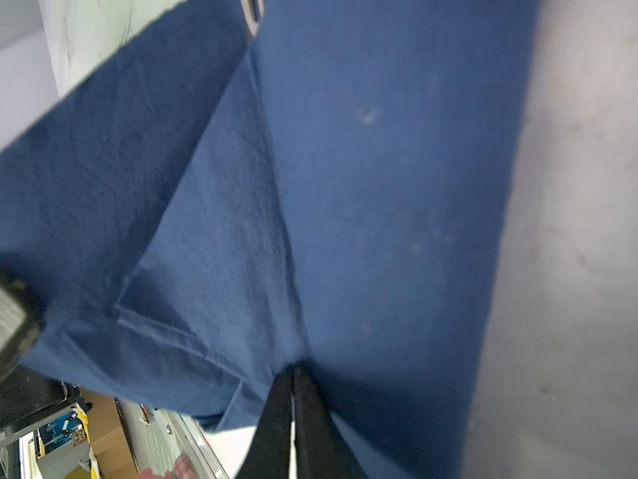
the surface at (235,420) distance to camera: 0.108 m
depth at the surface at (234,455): 0.178 m
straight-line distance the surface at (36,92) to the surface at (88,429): 0.663 m
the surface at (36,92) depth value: 0.396 m
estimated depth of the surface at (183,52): 0.065 m
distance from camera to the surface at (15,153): 0.053 m
